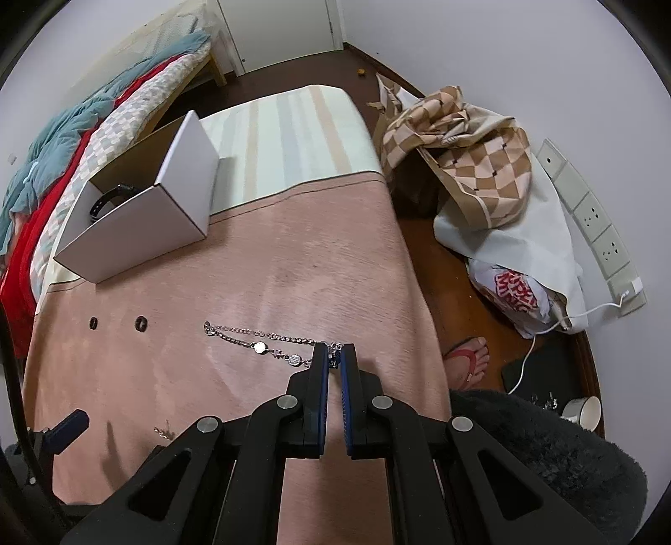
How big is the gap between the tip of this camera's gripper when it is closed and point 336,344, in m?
0.018

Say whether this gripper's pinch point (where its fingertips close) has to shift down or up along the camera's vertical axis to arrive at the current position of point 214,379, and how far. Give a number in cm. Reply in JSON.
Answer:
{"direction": "down", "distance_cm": 2.5}

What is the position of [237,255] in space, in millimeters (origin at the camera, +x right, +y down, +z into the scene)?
(-72, -22, 183)

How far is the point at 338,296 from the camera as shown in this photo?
15.9cm

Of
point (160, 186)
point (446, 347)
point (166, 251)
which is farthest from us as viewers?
point (446, 347)

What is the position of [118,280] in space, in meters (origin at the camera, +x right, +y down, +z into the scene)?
(-0.221, -0.005, 0.197)

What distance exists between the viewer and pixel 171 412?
139mm

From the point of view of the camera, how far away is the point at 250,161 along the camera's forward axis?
0.229 meters

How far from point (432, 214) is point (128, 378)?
2.386 ft

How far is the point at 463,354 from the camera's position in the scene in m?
0.484

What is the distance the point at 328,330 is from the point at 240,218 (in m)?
0.119

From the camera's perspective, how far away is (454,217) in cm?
54.8

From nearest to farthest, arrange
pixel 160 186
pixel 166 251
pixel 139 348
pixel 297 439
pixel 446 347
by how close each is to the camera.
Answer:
pixel 297 439, pixel 160 186, pixel 139 348, pixel 166 251, pixel 446 347

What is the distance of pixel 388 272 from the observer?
161 mm

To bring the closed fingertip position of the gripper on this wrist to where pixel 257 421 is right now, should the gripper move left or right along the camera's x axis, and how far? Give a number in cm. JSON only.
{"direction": "left", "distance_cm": 2.2}

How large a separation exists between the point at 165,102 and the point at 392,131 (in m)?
0.907

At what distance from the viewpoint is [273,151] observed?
0.228 metres

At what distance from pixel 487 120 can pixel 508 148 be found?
81 millimetres

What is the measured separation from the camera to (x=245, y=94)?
127.7 cm

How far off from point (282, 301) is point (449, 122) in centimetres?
56.7

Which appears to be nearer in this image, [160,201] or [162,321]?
[160,201]

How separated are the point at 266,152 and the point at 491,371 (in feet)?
1.968

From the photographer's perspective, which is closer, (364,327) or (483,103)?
(364,327)

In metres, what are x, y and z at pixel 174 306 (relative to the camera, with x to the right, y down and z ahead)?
(-0.124, 0.017, 0.173)

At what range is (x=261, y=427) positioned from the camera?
0.194ft

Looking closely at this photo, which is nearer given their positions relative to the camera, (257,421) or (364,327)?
(257,421)

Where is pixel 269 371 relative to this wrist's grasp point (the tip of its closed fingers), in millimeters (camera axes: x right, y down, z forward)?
(-39, 15, 16)
